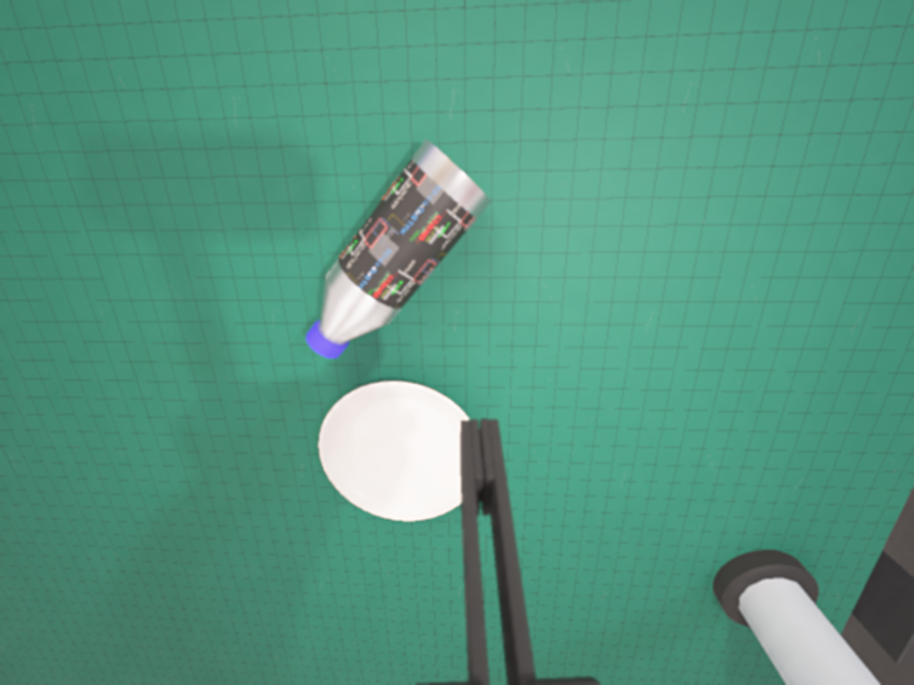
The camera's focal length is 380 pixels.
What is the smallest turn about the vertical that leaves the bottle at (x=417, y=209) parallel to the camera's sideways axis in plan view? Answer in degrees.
49
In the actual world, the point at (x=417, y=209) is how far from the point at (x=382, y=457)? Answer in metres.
0.242
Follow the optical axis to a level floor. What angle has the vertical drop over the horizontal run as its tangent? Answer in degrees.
69
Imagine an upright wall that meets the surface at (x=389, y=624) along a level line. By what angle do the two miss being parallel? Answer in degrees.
90
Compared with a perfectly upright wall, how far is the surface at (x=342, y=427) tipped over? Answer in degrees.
64
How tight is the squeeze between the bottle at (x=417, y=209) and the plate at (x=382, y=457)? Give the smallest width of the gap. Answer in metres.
0.036
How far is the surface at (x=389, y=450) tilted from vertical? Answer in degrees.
90
